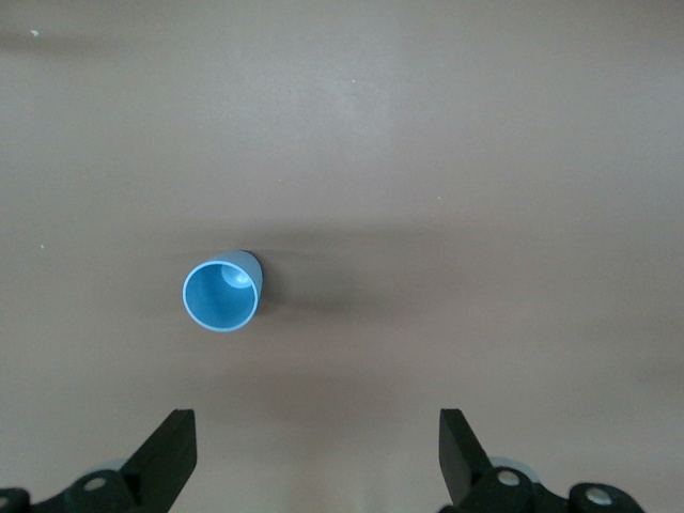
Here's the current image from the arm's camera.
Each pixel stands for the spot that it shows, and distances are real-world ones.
Straight-line distance, the spot at (220, 137) to the spot at (597, 449)?
Answer:
~71.0 cm
The spot at (39, 398) to the spot at (48, 155), how far?
Answer:
~33.8 cm
Need the farther of the spot at (220, 137) and the spot at (39, 398) from the camera.
Answer:
the spot at (39, 398)
Okay, the spot at (597, 449) versus the spot at (353, 100): which one's closer to the camera?
Answer:
the spot at (353, 100)
the depth at the spot at (126, 282)?
Answer:
~53.5 cm
How far is the spot at (48, 155) from where the picture was taken?
Answer:
~48.7 cm
In this photo, does the spot at (283, 247) lie less than 79 cm from the point the shot was taken from? Return a boolean.
Answer:
true
